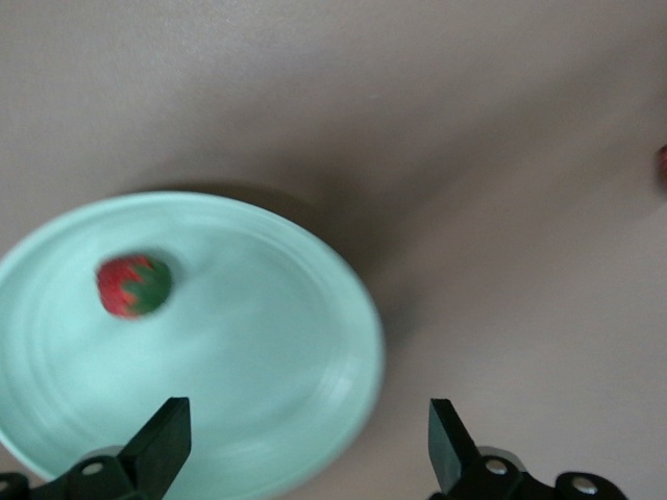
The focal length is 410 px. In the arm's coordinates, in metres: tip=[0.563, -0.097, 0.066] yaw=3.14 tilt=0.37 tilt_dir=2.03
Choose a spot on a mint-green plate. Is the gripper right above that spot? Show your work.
Mint-green plate: pixel (265, 333)
Where the gripper would land: (296, 316)
Gap right in the picture ≈ -0.019 m
Gap up in the picture ≈ -0.010 m
Picture right, in the arm's axes = (cos(yaw), sin(yaw)) = (cos(3.14), sin(3.14)) = (-1.000, 0.002)
Picture up, in the arm's axes = (-sin(yaw), cos(yaw)) = (-0.002, -1.000)
Move = gap right × picture right + gap up × picture up = -0.019 × (-1.000, 0.002) + (-0.010) × (-0.002, -1.000) = (0.019, 0.010) m
Target = tip + move = (0.563, -0.097) + (0.019, 0.010) = (0.582, -0.087) m
Length of the move = √(0.019² + 0.010²) = 0.021 m
Lined up (within 0.02 m)? 0.021 ≥ 0.02, so no
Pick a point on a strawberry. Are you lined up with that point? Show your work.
Strawberry: pixel (132, 281)
Where the gripper would land: (296, 316)
Gap right in the picture ≈ -0.075 m
Gap up in the picture ≈ 0.039 m
Picture right, in the arm's axes = (cos(yaw), sin(yaw)) = (cos(3.14), sin(3.14)) = (-1.000, 0.002)
Picture up, in the arm's axes = (-sin(yaw), cos(yaw)) = (-0.002, -1.000)
Move = gap right × picture right + gap up × picture up = -0.075 × (-1.000, 0.002) + 0.039 × (-0.002, -1.000) = (0.075, -0.039) m
Target = tip + move = (0.563, -0.097) + (0.075, -0.039) = (0.638, -0.136) m
Length of the move = √(0.075² + (-0.039)²) = 0.085 m
Lined up (within 0.02 m)? 0.085 ≥ 0.02, so no
